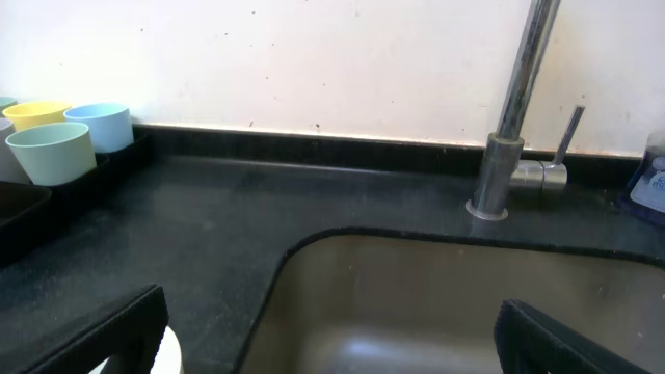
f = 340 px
In the direction the gripper is pointing, how far off is the faucet?
a. 0.19 m b. 0.56 m c. 0.27 m d. 0.39 m
c
How far must I translate sideways so my jaws align with the faucet?
a. right: 0.19 m b. left: 0.19 m
a
